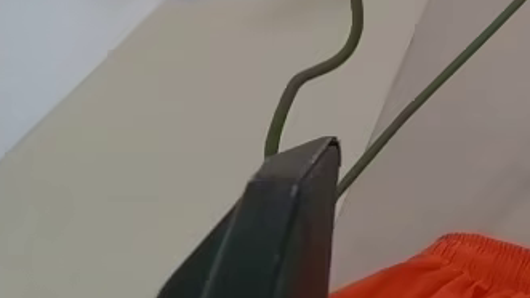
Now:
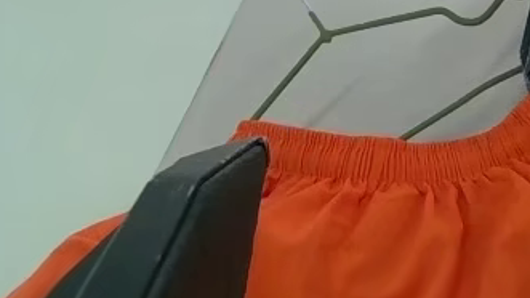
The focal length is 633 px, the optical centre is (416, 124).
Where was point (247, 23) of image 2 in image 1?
[397, 112]
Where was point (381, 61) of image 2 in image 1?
out of view
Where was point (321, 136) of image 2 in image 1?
[519, 255]
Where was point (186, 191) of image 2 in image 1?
on the gripper
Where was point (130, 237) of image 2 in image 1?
on the gripper
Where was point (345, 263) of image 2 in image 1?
out of view
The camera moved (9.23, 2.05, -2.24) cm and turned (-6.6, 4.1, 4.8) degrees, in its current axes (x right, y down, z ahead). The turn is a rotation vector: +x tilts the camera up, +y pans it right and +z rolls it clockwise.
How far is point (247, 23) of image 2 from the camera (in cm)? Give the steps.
Match in image 1: (397, 112)
Lens distortion: small
Corrected for the turn = (397, 112) rotated by (6.6, -4.1, -4.8) degrees = (347, 42)
Parallax in x = 347 - 247 = 100 px
Pixels from centre = 347 - 416 = -69 px
Depth = (focal length * move right - pixels from centre * move ahead) / parallax = (633 * 9.23 - (-69) * (-2.24)) / 100 = (5842.59 - 154.56) / 100 = 5688.03 / 100 = 56.9 cm
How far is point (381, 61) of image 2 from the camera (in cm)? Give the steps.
Match in image 1: out of view, so can't triangulate
Estimated depth: about 47.0 cm
